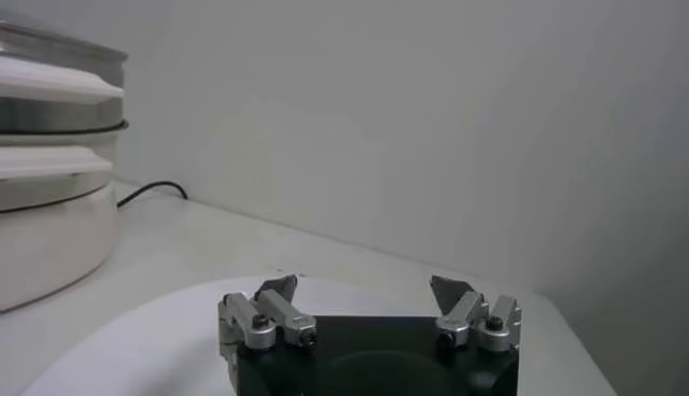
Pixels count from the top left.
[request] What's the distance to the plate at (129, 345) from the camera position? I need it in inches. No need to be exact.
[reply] roughly 10 inches
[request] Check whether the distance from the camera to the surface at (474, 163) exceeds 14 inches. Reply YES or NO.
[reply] YES
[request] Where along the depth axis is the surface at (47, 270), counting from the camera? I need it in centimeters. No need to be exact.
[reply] roughly 30 centimeters
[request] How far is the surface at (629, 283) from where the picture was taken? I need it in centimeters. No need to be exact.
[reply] roughly 51 centimeters
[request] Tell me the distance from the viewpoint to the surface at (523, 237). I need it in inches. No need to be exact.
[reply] roughly 21 inches
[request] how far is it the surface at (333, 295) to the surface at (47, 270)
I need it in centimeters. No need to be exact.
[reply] roughly 25 centimeters
